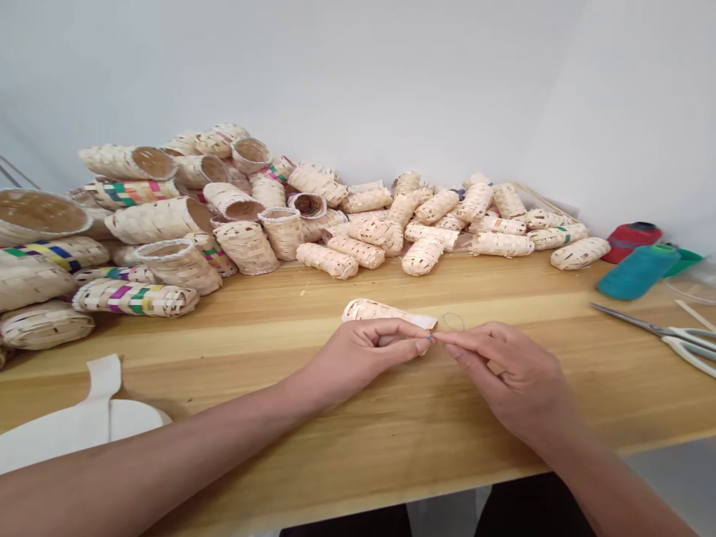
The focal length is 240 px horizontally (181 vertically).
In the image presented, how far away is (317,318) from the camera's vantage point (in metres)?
0.33

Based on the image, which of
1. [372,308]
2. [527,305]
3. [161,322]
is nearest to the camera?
[372,308]

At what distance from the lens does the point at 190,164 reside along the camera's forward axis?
0.45 meters

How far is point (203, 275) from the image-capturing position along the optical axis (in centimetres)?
38.8

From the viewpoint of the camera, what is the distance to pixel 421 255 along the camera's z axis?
382 millimetres

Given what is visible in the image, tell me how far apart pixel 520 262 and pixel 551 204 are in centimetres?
31.6

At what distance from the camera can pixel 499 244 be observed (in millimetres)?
409

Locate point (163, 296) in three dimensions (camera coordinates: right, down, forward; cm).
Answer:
(-24.2, 4.8, 34.2)

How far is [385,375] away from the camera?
24.5cm

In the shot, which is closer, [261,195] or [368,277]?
[368,277]

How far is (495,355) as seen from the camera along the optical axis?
16.3cm

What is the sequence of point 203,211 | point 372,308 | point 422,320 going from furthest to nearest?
point 203,211 > point 372,308 > point 422,320

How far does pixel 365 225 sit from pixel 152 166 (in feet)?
1.24

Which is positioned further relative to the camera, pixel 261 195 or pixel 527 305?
pixel 261 195

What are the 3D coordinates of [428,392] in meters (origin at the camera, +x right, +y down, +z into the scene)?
(0.069, 0.162, 0.222)

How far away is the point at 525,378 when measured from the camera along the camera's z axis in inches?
5.82

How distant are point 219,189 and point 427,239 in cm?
36.6

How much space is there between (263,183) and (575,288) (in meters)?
0.62

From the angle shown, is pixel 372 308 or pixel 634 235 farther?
pixel 634 235

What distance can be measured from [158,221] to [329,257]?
25.9cm

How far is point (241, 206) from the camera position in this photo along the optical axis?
19.22 inches

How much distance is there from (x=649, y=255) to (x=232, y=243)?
58.6cm

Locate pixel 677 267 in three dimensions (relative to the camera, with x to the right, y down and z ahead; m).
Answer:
(0.529, -0.002, 0.315)
